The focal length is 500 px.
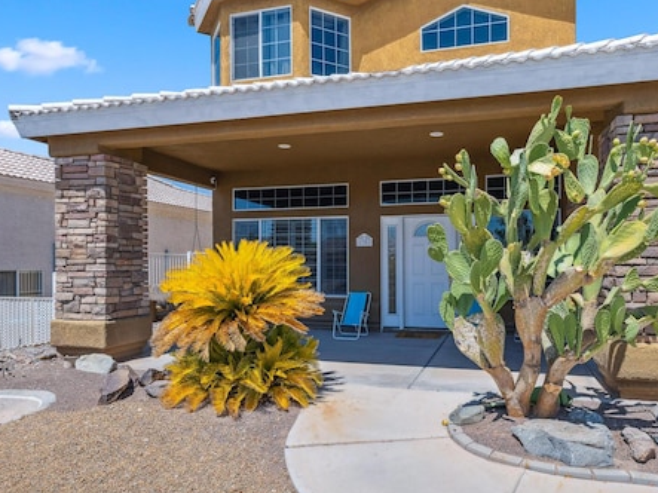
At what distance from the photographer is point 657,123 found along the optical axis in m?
4.50

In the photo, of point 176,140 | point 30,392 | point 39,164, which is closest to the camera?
point 30,392

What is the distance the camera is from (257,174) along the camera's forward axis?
10.2 meters

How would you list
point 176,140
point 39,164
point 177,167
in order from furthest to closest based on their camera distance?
point 39,164 → point 177,167 → point 176,140

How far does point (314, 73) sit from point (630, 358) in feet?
26.4

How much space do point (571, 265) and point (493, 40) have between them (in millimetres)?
6948

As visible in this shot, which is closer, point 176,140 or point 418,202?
point 176,140

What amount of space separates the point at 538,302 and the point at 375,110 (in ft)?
10.1

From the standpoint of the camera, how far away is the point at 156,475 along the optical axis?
356 centimetres

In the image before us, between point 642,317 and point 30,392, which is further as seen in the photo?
point 30,392

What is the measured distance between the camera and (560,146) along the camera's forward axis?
3663 mm

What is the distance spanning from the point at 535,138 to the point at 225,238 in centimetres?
799

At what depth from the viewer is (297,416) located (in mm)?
4567

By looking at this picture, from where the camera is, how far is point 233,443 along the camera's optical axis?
4044 mm

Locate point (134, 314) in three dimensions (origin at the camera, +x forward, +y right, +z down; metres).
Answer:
(7.44, -2.76, 0.98)

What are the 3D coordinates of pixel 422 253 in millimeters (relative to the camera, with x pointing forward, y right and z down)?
(9118, 1760, 128)

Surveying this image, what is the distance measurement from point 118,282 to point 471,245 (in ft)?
17.2

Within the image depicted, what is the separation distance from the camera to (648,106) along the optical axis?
14.8 feet

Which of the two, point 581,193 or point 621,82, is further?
point 621,82

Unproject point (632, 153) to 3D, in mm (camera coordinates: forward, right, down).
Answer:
(3376, 2188, -672)

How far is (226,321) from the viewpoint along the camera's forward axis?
488 cm

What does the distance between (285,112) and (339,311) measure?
15.2ft

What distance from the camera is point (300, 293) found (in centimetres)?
512
